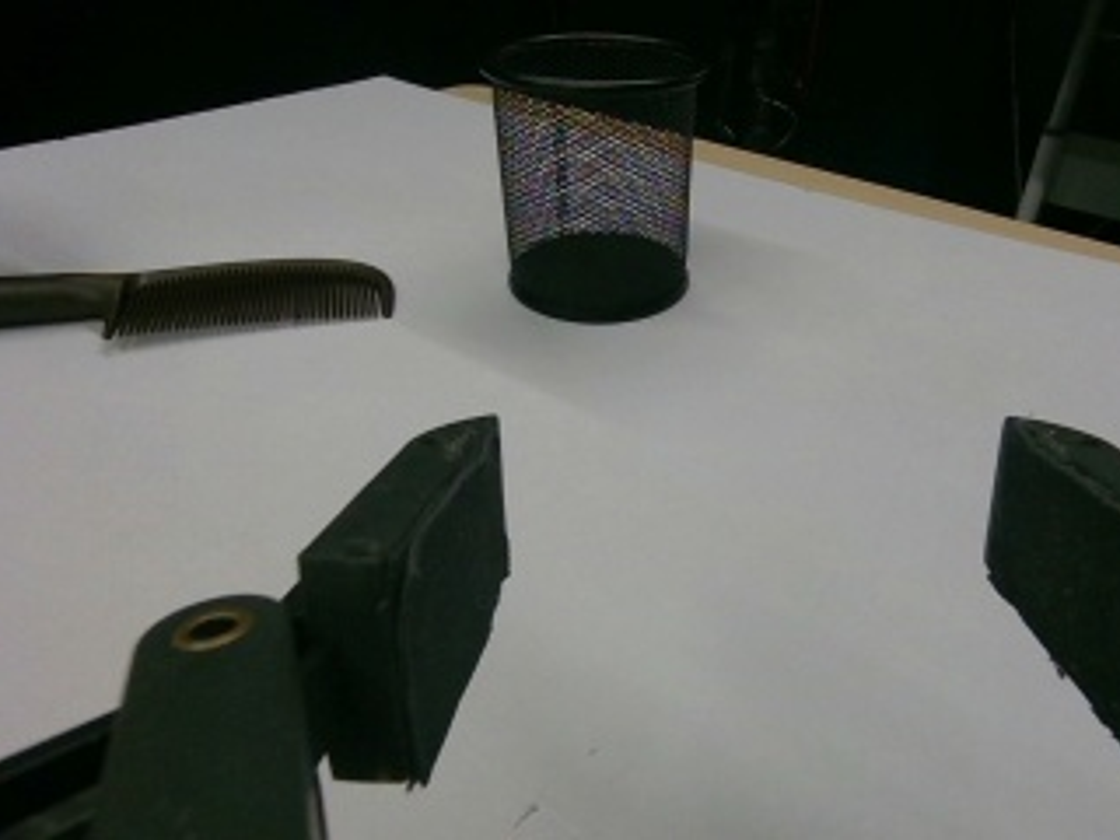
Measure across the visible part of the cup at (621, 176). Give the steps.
Real size ≈ 7.4 cm
Endpoints: (502, 176), (687, 176)
Apparent size = 687 - 502 = 185 px
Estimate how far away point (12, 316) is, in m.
0.298
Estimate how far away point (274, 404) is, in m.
0.270
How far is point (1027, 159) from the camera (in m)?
1.643
